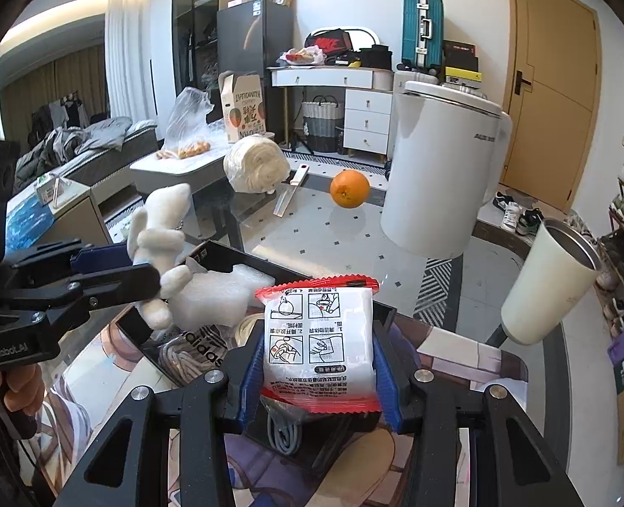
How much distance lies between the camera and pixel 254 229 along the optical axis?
38.0cm

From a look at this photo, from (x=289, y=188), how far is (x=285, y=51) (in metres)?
2.160

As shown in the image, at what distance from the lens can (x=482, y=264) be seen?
323 mm

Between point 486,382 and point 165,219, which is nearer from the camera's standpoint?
point 165,219

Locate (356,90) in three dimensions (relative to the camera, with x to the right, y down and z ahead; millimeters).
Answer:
(312, -1183, 1578)

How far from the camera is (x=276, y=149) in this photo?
476 mm

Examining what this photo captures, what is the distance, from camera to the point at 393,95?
57.81 inches

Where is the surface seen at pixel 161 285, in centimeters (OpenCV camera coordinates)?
(-7.9, 1.6, 11.8)

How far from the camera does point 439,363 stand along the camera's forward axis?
20.5 centimetres

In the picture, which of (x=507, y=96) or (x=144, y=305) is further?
(x=507, y=96)

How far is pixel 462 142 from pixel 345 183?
0.197 meters

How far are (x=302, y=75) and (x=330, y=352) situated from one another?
82.77 inches

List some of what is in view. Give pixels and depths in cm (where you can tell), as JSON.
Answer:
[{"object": "plush", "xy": [159, 234], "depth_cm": 13.2}, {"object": "tray", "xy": [239, 259], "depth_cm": 21.5}, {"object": "grey cord", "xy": [285, 431]}, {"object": "cream tumbler", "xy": [546, 284]}]

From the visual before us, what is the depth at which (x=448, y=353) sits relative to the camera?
8.39 inches

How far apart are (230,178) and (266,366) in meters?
0.423

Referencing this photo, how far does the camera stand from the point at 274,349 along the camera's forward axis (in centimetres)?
10.1

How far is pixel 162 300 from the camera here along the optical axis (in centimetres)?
12.1

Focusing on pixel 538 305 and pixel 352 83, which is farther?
pixel 352 83
